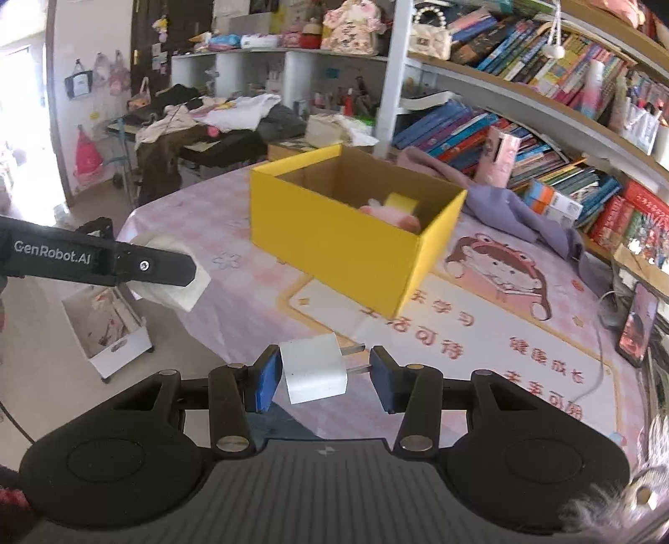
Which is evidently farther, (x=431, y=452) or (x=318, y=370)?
(x=318, y=370)

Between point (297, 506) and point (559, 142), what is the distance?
0.989m

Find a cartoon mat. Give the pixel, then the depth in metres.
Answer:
(502,318), 0.388 metres

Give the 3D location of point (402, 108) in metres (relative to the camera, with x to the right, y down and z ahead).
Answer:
(0.209, -0.457, 0.727)

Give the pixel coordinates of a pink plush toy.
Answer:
(391,216)

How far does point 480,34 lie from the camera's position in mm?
519

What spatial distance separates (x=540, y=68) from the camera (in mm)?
484

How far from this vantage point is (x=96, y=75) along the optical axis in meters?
1.526

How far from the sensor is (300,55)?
0.861m

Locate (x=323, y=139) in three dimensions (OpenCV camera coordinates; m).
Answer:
(0.000, -0.324, 0.675)

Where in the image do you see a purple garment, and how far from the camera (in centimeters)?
(510, 209), 58.4 centimeters

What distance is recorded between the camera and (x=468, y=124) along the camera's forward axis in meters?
0.675

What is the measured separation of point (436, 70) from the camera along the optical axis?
686mm

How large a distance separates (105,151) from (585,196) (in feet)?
9.553

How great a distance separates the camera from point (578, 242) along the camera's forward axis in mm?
517

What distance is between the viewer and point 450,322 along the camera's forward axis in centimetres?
37.3

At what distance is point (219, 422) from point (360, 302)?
32.3 cm

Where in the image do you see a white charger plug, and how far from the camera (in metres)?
(312, 370), 0.121 metres

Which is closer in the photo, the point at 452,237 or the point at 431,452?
the point at 431,452

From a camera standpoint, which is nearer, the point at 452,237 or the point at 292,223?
the point at 292,223
